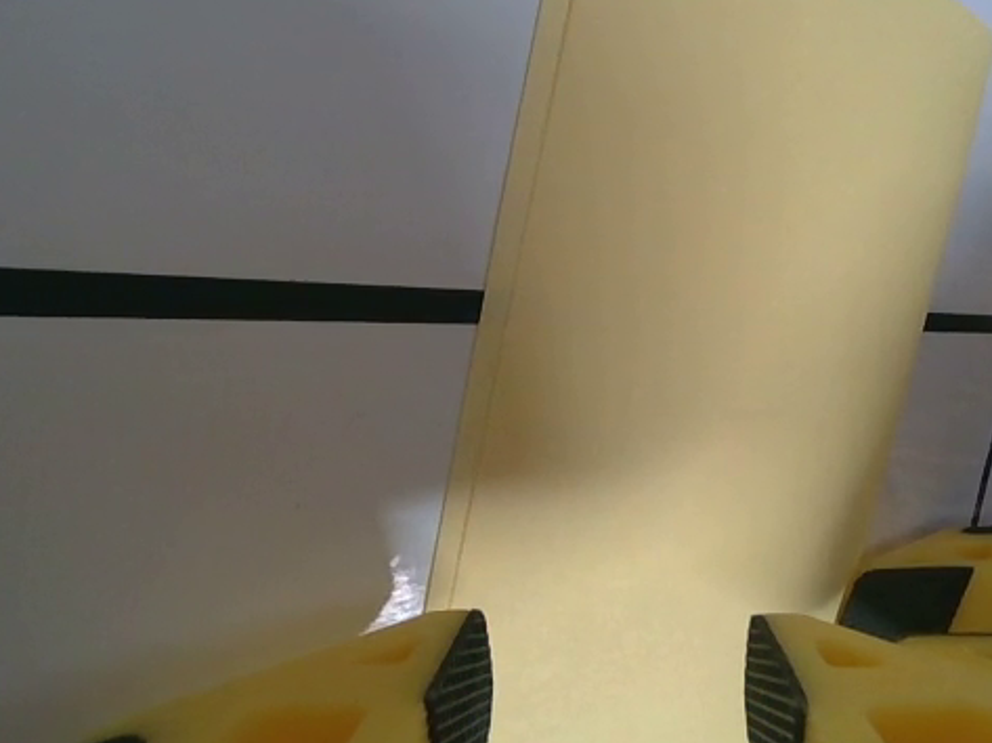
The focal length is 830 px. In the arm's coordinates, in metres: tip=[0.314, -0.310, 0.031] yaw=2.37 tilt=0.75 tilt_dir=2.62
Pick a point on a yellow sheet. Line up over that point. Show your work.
Yellow sheet: pixel (751, 99)
Where the gripper would land: (509, 572)
Offset right in the picture ≈ 0.043 m
Offset up in the picture ≈ 0.060 m
Picture right, in the arm's axes = (cos(yaw), sin(yaw)) = (cos(2.37), sin(2.37)) = (-0.717, 0.697)
Picture up, in the arm's axes = (-sin(yaw), cos(yaw)) = (-0.697, -0.717)
Move = offset right × picture right + offset up × picture up = 0.043 × (-0.717, 0.697) + 0.060 × (-0.697, -0.717) = (-0.073, -0.013) m
Goal = tip + move = (0.314, -0.310) + (-0.073, -0.013) = (0.241, -0.323) m
Length of the move = √((-0.073)² + (-0.013)²) = 0.074 m
Lined up before the move (within 0.02 m)? 0.074 ≥ 0.02, so no
